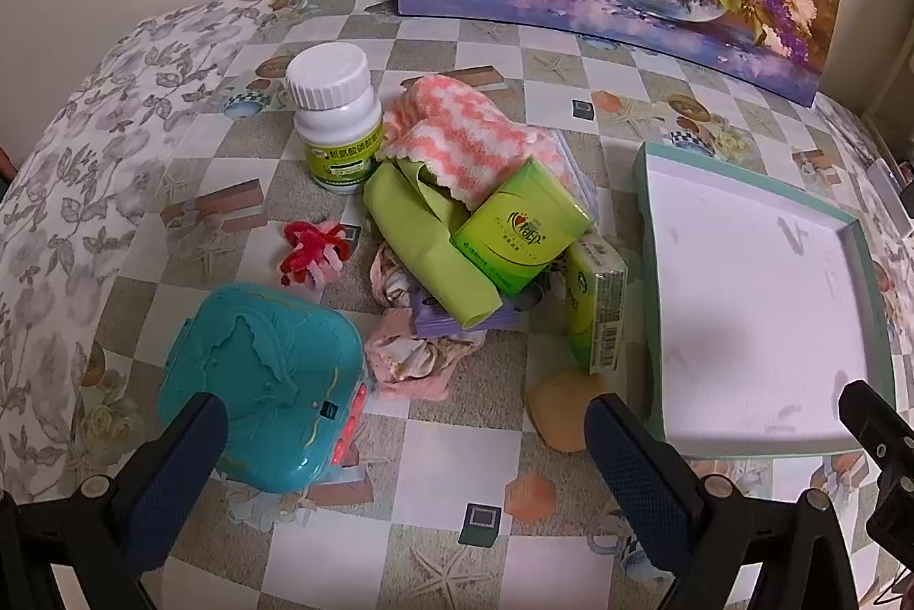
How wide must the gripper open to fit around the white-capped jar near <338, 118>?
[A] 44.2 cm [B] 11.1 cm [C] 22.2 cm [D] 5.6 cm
D
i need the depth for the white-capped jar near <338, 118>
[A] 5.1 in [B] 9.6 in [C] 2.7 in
B
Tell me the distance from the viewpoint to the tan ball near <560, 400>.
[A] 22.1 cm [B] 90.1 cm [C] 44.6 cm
A
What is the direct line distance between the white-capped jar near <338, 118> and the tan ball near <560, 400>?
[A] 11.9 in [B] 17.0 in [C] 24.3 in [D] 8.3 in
D
